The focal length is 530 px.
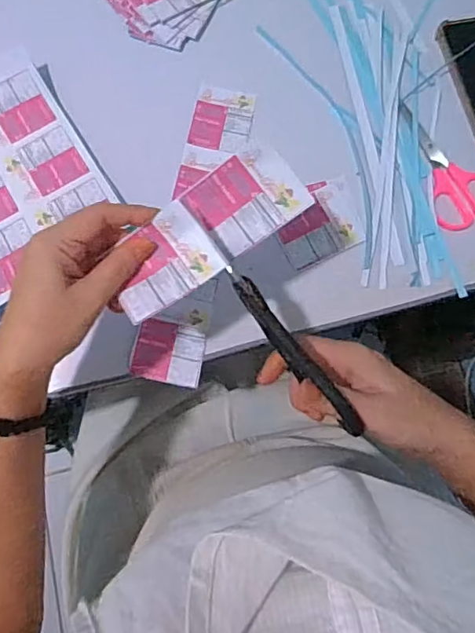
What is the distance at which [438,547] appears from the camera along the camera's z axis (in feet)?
0.995

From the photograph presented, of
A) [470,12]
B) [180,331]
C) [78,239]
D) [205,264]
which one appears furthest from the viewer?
[470,12]

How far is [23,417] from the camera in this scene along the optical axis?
0.330 metres

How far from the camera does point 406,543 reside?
0.989ft

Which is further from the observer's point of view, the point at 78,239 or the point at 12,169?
the point at 12,169

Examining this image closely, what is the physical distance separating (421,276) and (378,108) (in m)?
0.171

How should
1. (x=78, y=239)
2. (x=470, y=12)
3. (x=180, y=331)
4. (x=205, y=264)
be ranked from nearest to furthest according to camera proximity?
(x=78, y=239) < (x=205, y=264) < (x=180, y=331) < (x=470, y=12)

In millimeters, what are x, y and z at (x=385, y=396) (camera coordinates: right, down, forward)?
(100, 50, 386)

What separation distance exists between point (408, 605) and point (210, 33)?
0.503m

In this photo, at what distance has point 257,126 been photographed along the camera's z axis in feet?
1.646

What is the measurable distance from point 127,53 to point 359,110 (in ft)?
0.807

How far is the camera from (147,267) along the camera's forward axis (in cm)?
36.5

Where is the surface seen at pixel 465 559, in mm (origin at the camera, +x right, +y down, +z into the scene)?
(113, 117, 298)

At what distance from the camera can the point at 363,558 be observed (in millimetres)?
277

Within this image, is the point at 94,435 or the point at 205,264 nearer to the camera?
the point at 205,264

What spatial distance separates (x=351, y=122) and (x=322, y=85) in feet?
0.165

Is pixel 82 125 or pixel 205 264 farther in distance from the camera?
pixel 82 125

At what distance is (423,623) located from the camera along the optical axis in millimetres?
257

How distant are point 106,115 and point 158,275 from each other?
229mm

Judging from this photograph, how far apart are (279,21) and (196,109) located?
0.457 feet

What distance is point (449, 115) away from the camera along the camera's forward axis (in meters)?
0.511

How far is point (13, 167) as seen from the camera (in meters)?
0.469

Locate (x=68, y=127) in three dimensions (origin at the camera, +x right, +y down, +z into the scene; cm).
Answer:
(-16.4, -18.4, 47.6)
